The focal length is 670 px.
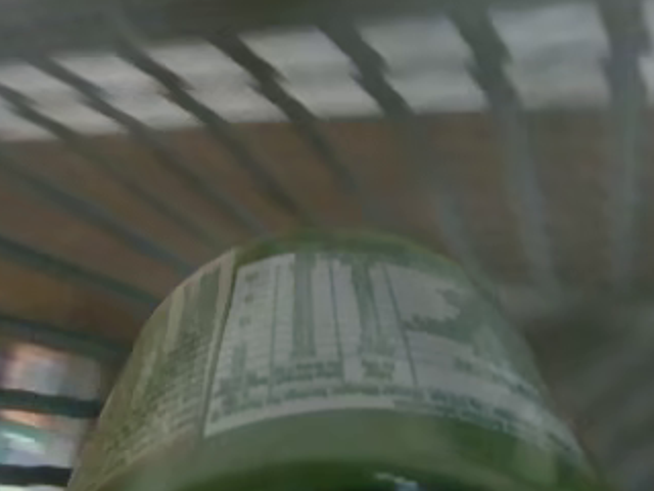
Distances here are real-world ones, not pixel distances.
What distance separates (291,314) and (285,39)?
128mm

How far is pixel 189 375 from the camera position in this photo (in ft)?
0.235

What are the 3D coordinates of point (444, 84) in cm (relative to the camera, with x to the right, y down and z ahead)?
(3.5, -4.8, 20.1)

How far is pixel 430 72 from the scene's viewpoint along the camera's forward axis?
0.643ft

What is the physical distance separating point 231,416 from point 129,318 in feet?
0.902

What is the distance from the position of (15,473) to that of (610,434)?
0.974 ft

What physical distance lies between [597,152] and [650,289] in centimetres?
13.4

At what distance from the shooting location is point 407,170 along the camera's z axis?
0.244 metres

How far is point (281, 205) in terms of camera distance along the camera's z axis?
0.875 ft

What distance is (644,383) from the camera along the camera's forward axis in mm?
322

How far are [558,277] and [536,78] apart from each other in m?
0.172

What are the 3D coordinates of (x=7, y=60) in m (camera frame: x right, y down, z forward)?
(-0.100, -0.058, 0.216)

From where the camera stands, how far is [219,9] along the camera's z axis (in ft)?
0.599

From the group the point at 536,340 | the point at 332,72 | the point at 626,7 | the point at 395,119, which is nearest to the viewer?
the point at 626,7

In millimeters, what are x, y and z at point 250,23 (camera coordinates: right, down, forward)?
(-20, -59, 183)

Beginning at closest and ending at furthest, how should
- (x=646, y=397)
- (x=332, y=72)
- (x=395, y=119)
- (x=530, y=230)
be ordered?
(x=332, y=72)
(x=395, y=119)
(x=530, y=230)
(x=646, y=397)

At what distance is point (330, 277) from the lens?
81 millimetres

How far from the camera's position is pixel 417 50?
0.187 metres

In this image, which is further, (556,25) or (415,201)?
(415,201)

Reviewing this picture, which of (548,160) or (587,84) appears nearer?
(587,84)

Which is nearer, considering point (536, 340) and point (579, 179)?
point (579, 179)

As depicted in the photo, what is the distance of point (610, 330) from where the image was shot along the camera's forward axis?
336mm

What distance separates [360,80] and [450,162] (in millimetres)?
57
